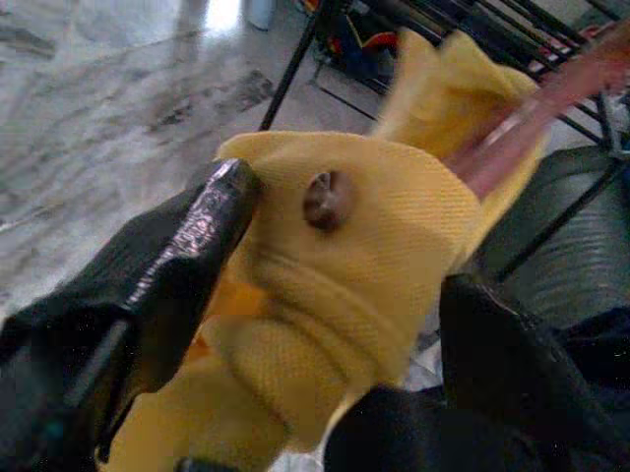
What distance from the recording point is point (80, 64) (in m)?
0.95

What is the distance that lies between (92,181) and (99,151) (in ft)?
0.26

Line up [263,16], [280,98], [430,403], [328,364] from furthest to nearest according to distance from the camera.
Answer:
[263,16], [280,98], [328,364], [430,403]

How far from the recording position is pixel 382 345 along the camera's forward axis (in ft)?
0.26

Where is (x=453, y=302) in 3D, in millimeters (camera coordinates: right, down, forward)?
(29, 15, 82)

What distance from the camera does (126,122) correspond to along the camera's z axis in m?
0.91

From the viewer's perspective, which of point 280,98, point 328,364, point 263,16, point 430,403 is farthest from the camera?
point 263,16

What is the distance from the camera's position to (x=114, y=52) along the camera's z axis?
1000 mm

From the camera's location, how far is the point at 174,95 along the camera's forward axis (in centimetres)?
98.8

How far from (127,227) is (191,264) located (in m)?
0.01

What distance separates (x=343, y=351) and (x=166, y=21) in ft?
4.15

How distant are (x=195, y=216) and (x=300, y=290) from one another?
28 mm

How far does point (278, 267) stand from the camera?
0.09 m

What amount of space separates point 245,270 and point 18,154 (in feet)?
3.06

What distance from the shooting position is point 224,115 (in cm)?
100.3

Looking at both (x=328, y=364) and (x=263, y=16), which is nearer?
(x=328, y=364)

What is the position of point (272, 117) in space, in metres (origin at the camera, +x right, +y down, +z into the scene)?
(-0.069, -0.197, 0.695)

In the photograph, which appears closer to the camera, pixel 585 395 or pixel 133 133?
pixel 585 395

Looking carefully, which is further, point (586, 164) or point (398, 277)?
point (586, 164)

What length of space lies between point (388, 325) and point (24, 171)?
3.059 ft

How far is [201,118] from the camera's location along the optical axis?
3.209ft

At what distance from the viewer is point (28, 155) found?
0.81 m

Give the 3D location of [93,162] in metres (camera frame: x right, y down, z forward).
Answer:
(-0.463, -0.143, 0.841)
